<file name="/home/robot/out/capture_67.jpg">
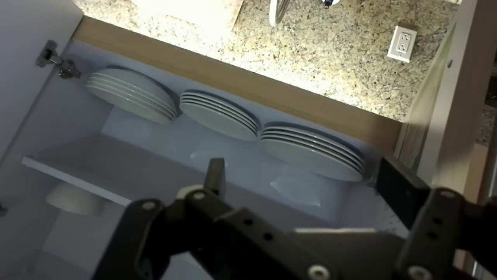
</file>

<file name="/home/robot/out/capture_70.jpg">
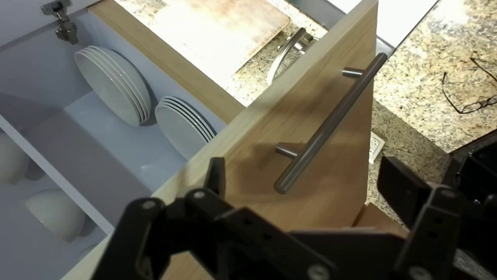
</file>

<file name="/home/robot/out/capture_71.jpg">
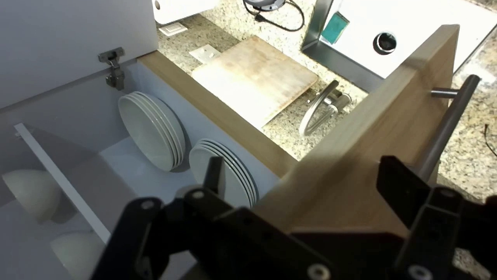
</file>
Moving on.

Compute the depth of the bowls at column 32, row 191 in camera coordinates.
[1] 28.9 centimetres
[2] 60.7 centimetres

2

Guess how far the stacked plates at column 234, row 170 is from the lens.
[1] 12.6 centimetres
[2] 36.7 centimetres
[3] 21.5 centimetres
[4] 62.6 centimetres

4

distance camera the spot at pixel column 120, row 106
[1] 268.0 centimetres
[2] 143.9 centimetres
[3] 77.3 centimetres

3

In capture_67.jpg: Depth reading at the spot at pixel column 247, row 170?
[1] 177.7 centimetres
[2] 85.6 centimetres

2

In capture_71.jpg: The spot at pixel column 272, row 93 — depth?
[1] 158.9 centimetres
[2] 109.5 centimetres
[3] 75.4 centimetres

2

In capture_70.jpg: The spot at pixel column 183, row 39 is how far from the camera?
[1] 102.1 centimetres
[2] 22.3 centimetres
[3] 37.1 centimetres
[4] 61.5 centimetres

1

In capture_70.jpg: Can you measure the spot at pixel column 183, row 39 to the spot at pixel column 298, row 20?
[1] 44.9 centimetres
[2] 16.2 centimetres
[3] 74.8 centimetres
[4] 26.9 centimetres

1

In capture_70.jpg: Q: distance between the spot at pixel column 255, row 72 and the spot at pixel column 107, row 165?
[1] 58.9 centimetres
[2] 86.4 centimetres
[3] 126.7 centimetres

1

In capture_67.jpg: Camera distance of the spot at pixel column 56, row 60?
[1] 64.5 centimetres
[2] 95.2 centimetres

1

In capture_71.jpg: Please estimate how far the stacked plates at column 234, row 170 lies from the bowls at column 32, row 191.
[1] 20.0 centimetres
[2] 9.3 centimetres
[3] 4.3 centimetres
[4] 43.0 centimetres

4

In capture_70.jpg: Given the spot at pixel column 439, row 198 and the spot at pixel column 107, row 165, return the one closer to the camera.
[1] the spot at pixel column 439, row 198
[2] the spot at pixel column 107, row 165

1

